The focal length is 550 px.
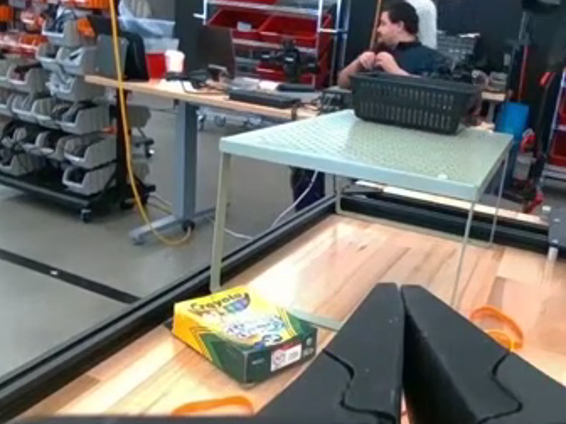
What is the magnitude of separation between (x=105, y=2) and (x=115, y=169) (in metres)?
0.846

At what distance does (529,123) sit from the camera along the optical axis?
145.83 inches

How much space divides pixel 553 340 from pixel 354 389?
497 mm

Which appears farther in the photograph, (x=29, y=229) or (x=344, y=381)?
(x=29, y=229)

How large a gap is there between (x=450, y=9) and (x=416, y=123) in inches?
159.96

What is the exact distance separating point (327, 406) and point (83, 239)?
9.502ft

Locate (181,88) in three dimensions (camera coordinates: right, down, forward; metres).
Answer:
(-0.437, -0.543, 2.474)

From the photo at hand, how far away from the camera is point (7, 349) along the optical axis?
1872 mm

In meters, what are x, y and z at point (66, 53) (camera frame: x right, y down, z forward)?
(-1.036, -0.772, 2.795)

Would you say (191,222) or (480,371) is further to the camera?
(191,222)

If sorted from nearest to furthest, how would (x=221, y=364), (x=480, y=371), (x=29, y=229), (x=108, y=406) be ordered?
(x=480, y=371), (x=108, y=406), (x=221, y=364), (x=29, y=229)

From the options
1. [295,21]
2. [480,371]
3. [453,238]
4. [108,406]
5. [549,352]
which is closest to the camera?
[480,371]

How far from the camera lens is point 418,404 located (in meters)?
0.083

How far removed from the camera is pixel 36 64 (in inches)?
116.41

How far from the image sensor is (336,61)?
474.3cm

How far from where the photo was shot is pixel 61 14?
280.4cm

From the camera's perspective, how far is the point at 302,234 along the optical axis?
709mm

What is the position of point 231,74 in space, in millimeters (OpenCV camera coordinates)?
(-252, -702, 2853)

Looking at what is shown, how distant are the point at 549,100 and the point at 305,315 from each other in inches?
149.20

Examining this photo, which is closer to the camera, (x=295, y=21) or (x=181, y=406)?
(x=181, y=406)

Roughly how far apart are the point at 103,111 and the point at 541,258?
2623mm

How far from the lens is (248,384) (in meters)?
0.399

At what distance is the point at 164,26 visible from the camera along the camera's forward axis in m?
2.879
